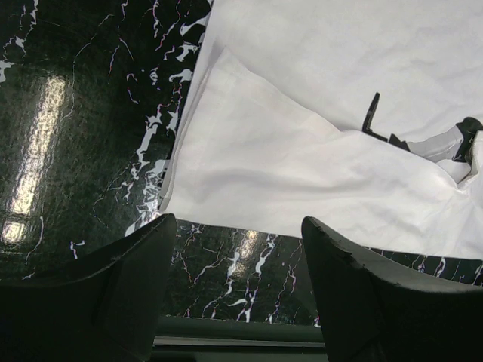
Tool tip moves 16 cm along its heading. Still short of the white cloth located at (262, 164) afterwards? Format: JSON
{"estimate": false}
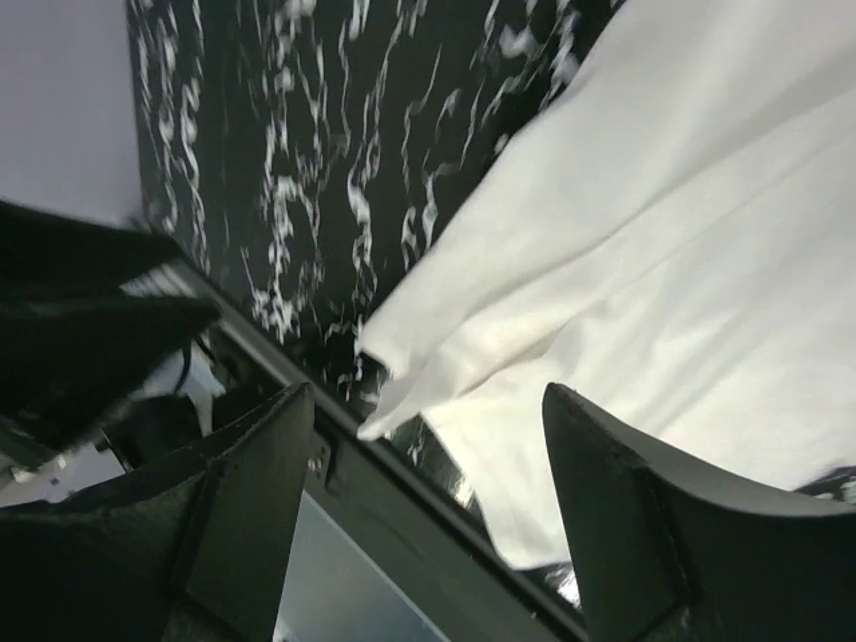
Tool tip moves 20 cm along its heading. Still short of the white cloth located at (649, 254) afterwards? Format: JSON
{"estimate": false}
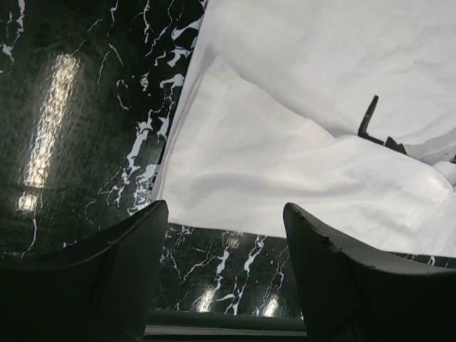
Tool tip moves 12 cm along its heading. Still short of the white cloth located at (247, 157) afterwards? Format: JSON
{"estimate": false}
